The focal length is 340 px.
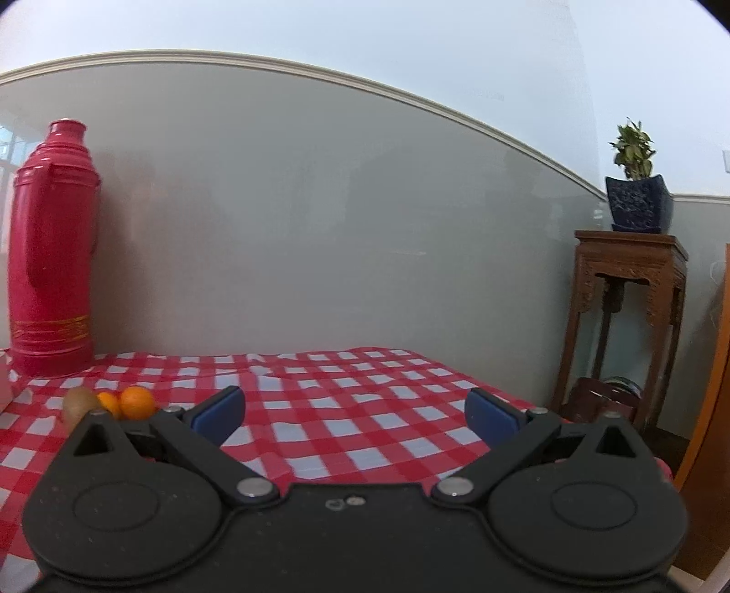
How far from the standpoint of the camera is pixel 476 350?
804 millimetres

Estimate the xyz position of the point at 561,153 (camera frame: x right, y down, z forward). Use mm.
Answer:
(689, -526, 905)

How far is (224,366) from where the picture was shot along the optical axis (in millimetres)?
486

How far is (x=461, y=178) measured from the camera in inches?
28.41

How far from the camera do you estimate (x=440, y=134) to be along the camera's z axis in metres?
0.683

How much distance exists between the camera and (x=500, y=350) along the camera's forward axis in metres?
0.844

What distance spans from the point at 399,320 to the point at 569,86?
118.8cm

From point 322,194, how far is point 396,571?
2.023 feet

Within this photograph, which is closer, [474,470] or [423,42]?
[474,470]

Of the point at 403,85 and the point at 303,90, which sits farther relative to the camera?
the point at 403,85

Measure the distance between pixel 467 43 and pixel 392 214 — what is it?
0.613 meters

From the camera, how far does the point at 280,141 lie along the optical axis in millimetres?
549

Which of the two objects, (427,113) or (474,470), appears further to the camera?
(427,113)

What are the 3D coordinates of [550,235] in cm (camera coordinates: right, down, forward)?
(58.0, -22.5, 88.6)

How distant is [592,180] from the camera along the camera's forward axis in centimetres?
100.7

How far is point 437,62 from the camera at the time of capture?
0.672 meters

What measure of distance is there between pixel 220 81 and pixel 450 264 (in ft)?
2.012
